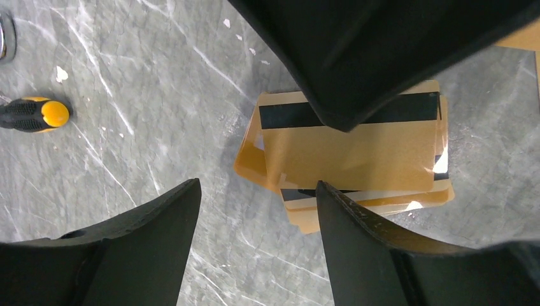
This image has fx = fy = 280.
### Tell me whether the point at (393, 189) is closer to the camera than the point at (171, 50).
yes

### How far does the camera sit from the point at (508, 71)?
Looks like 11.7 centimetres.

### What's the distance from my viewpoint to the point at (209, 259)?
The point at (209, 259) sits about 20.7 centimetres away.

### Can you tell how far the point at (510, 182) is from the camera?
That's 12.9 centimetres.

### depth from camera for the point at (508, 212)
Estimated at 13.3 centimetres.

